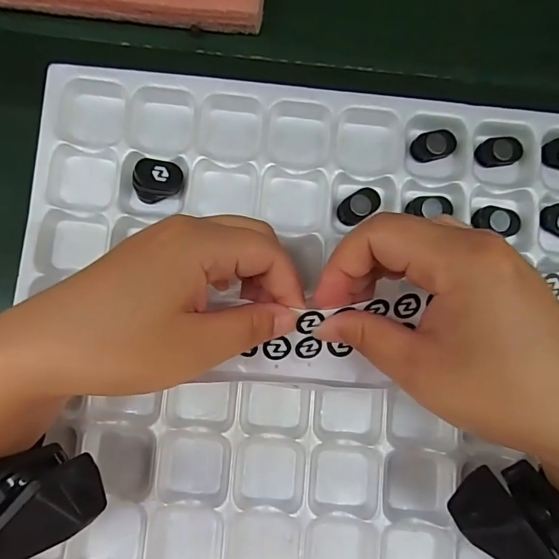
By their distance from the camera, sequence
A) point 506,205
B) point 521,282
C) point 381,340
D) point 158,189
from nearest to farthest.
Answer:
point 521,282 < point 381,340 < point 158,189 < point 506,205

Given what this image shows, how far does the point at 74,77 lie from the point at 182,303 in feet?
0.666

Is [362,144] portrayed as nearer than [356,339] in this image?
No

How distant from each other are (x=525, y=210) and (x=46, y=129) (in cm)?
30.9

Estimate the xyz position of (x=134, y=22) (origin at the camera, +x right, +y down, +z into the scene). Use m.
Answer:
(-0.100, -0.177, 0.313)

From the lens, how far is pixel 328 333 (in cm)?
20.8

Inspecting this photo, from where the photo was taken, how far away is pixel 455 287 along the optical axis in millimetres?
156

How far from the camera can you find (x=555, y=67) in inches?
13.26

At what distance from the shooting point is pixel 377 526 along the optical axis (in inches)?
9.97

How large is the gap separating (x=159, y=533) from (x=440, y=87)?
34.1 centimetres

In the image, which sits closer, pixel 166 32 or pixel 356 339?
pixel 356 339

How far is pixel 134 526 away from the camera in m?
0.253

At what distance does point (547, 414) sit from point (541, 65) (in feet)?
0.949

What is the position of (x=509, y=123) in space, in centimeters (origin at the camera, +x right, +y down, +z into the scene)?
(14.8, -10.0, 29.6)

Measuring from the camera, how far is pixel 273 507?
256 mm

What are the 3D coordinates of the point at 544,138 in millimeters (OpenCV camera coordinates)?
(171, -91, 298)

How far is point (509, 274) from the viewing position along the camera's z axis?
5.99 inches

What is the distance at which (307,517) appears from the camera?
0.827 ft

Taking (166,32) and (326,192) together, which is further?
(166,32)

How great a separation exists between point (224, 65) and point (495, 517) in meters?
0.314

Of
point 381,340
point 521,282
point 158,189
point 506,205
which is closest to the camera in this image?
point 521,282

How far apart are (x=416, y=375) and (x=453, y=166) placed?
17.8 cm

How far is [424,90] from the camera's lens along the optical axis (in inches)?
12.47
